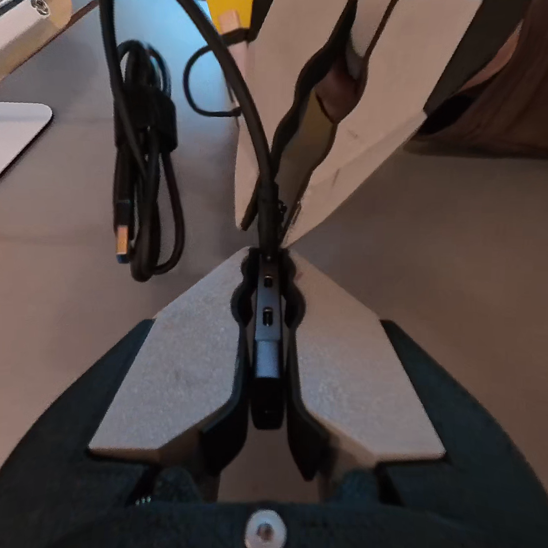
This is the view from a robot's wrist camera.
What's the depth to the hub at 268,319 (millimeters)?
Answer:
103 mm
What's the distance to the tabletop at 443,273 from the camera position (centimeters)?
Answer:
21.1 cm
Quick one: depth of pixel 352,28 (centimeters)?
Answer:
14.6 cm
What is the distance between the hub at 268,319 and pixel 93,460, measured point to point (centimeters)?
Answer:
5.5 cm
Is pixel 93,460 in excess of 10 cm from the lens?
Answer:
no
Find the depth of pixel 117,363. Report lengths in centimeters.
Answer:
8.1 cm
